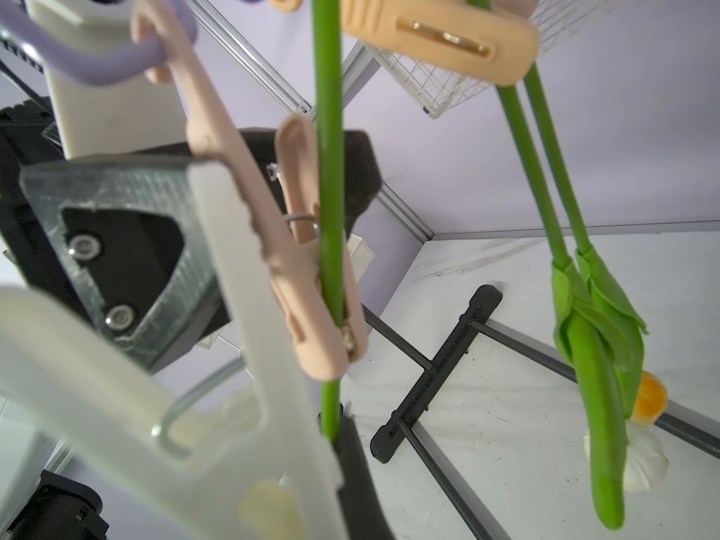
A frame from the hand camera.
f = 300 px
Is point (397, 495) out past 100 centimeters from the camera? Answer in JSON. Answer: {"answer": false}
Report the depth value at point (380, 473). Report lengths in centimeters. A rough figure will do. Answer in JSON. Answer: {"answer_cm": 48}
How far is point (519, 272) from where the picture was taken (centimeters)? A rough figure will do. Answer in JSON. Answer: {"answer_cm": 52}
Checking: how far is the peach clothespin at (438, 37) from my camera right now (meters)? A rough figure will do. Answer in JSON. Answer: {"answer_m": 0.08}
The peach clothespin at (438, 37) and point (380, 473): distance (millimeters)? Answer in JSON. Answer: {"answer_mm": 533}
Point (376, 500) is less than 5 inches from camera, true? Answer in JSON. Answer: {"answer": true}
